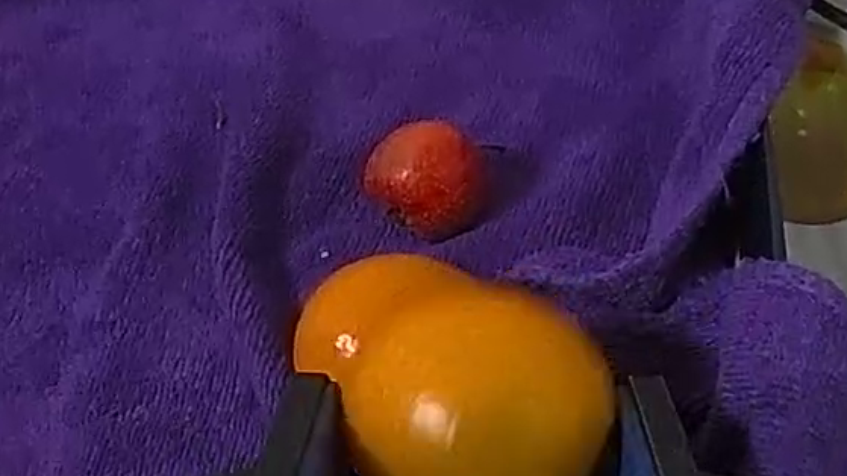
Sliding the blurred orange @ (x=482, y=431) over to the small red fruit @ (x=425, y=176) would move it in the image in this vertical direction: up.
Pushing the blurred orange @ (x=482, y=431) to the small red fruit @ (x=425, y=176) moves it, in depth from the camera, farther
